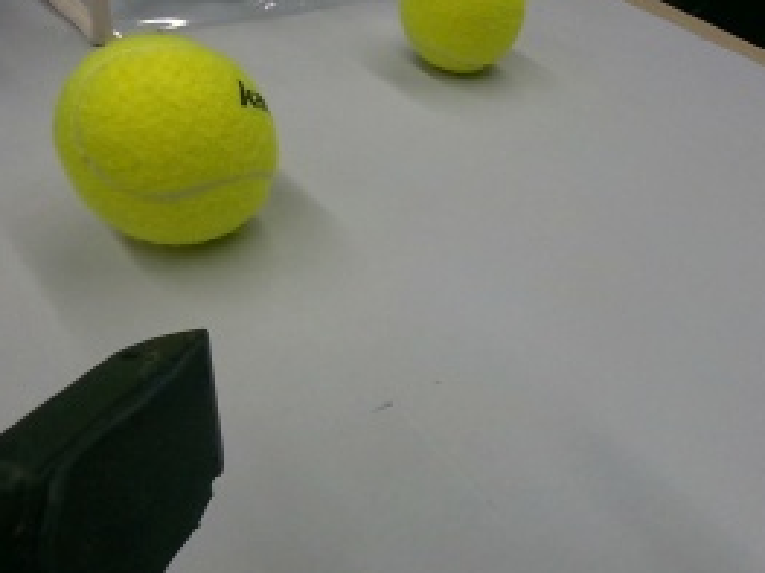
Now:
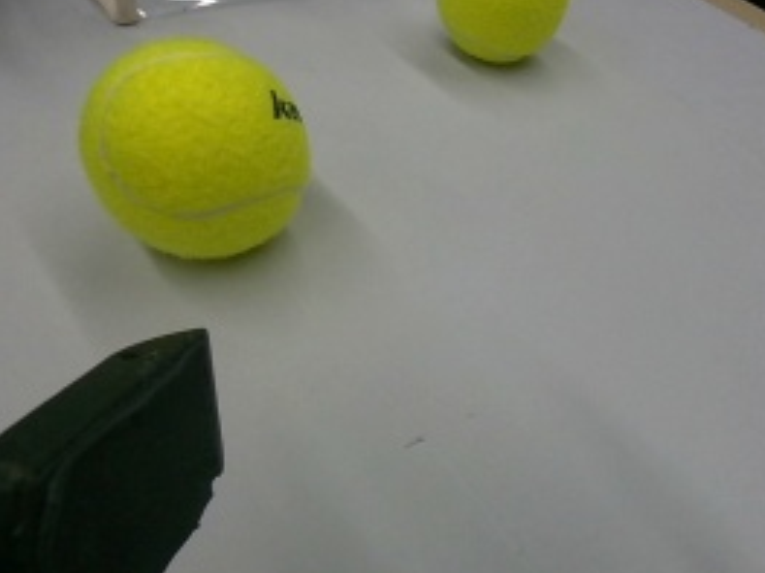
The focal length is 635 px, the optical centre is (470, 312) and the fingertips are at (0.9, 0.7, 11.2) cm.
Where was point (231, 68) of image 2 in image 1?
[199, 58]
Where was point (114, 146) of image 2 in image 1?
[87, 131]
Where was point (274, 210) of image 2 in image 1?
[244, 194]
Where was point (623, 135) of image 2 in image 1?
[585, 135]
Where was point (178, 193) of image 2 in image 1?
[150, 173]
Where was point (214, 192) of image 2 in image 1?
[184, 173]
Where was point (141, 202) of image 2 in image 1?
[113, 184]
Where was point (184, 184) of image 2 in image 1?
[155, 165]
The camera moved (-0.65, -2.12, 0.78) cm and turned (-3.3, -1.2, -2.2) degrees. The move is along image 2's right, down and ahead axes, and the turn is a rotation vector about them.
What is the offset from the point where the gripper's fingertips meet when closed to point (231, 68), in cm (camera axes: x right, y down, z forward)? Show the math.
Match in image 1: (199, 58)
Lens distortion: small
With the camera's turn undone = (199, 58) rotated by (3.3, 1.2, 2.2) degrees = (219, 7)
Disparity in y = 7 - 68 = -61 px
Pixels from centre = 7 - 312 = -305 px
Depth = (focal length * move down - pixels from centre * move ahead) / disparity = (635 * (-2.12) - (-305) * 0.78) / (-61) = (-1346.2 - (-237.9)) / (-61) = -1108.3 / (-61) = 18.2 cm
Right of the camera = (x - centre x) * depth / focal length = (231 - 470) * 18.2 / 635 = -6.9 cm
Down from the camera = (y - centre y) * depth / focal length = (68 - 312) * 18.2 / 635 = -7.0 cm
From the fingertips = (right, down, depth) - fingertips = (-6.9, -7.0, 18.2) - (0.9, 0.7, 11.2) = (-7.8, -7.7, 7.0) cm
If I closed now, would that point be between the fingertips? no
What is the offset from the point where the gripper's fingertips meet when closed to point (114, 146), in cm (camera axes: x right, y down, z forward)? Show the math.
Match in image 1: (87, 131)
Lens distortion: small
With the camera's turn undone = (87, 131) rotated by (3.3, 1.2, 2.2) degrees = (106, 79)
Disparity in y = 79 - 146 = -67 px
Pixels from centre = 79 - 312 = -233 px
Depth = (focal length * move down - pixels from centre * move ahead) / disparity = (635 * (-2.12) - (-233) * 0.78) / (-67) = (-1346.2 - (-181.74)) / (-67) = -1164.46 / (-67) = 17.4 cm
Right of the camera = (x - centre x) * depth / focal length = (114 - 470) * 17.4 / 635 = -9.8 cm
Down from the camera = (y - centre y) * depth / focal length = (146 - 312) * 17.4 / 635 = -4.5 cm
From the fingertips = (right, down, depth) - fingertips = (-9.8, -4.5, 17.4) - (0.9, 0.7, 11.2) = (-10.7, -5.2, 6.2) cm
If I closed now, would that point be between the fingertips? no
